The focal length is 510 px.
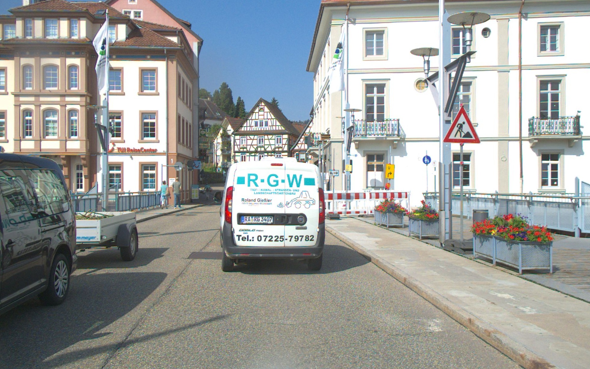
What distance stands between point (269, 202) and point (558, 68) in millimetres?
23491

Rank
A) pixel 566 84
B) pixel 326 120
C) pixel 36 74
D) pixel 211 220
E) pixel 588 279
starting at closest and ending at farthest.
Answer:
pixel 588 279, pixel 211 220, pixel 566 84, pixel 326 120, pixel 36 74

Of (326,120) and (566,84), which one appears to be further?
(326,120)

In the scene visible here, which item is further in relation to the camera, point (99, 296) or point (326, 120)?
point (326, 120)

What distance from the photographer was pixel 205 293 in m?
7.19

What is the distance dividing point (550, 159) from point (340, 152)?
1341 cm

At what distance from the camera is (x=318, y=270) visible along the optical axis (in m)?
8.80

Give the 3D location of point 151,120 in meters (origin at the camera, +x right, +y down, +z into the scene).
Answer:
(-10.24, -4.36, 36.78)

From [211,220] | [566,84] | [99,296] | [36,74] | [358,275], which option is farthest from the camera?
[36,74]

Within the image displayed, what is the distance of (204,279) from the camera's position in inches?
318

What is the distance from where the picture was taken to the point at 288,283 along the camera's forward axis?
7.89 m

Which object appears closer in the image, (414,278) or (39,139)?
(414,278)

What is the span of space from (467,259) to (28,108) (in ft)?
113

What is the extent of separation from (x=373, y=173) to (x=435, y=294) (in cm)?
2110

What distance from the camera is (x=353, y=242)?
12.6 metres

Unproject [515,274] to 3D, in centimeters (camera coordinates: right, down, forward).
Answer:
(340, 133, 793)

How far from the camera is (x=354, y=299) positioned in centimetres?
685

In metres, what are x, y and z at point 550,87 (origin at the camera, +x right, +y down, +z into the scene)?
(13.29, -4.83, 26.67)

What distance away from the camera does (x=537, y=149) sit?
87.2ft

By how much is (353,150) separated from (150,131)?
20.0m

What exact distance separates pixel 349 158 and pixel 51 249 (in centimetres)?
1828

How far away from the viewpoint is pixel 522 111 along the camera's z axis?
26.7 meters

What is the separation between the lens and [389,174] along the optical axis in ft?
76.2
